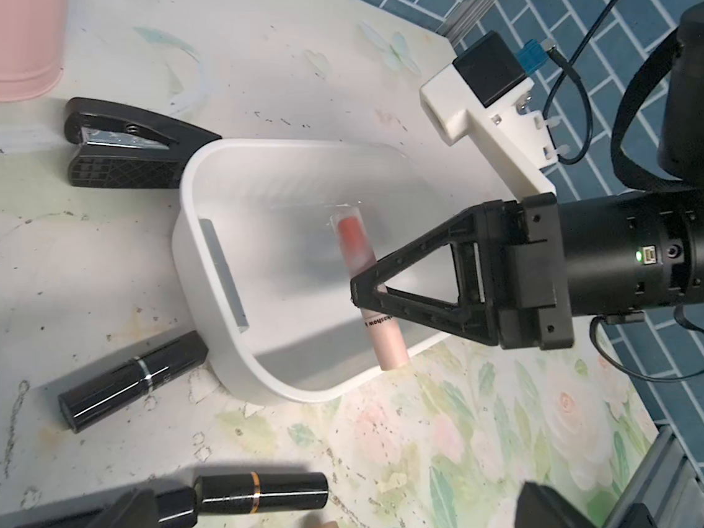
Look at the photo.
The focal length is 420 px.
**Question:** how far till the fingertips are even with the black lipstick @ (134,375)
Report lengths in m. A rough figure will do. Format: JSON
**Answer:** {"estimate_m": 0.11}

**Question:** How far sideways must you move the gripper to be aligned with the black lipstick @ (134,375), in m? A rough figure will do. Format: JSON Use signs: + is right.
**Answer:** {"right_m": -0.11}

